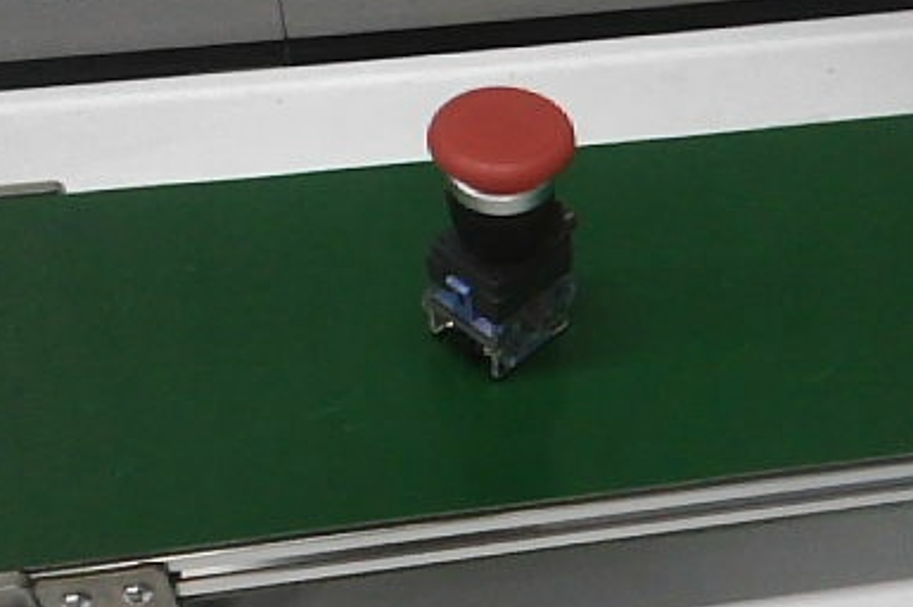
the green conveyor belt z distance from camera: 34.4 centimeters
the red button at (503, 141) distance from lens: 28.8 centimeters
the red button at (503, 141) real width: 3.7 centimeters
